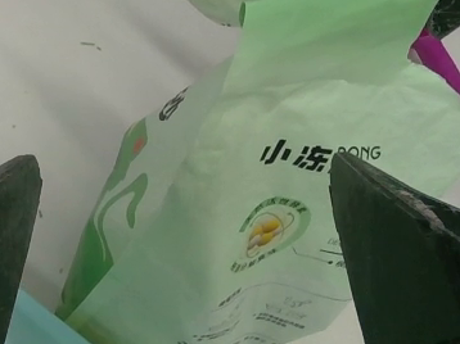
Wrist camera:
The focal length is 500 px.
How far to the left or right of where the gripper is pointing is the pale green bag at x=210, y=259 in millimetres? Use a full sentence. I need to move sideways to line up with the pale green bag, and the move is 11 mm right.
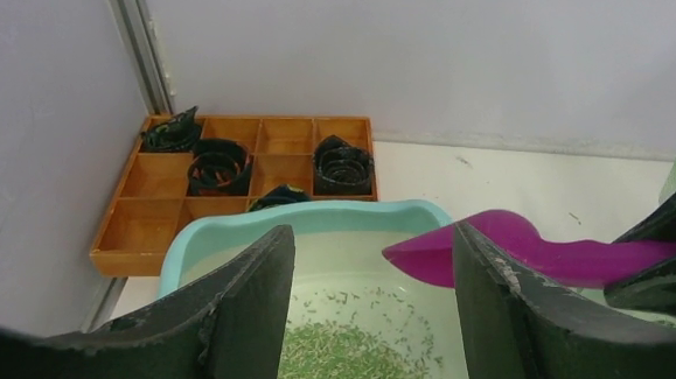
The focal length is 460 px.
How far to the left or right of where the gripper is pointing is the magenta scoop in millimetres? Use a full sentence. I need to move sideways to line up with the magenta scoop, and the move is 115 mm right.
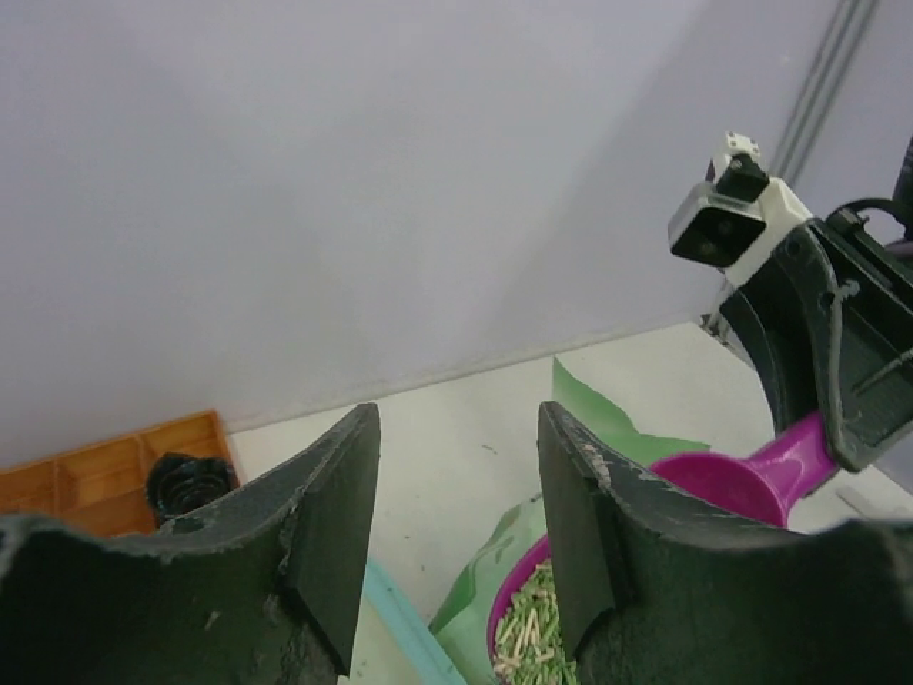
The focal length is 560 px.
How far to the left or right of where the gripper is pointing is the magenta scoop in millimetres? Use a full sentence. I need to move sideways to line up with the magenta scoop, and the move is 113 mm right.
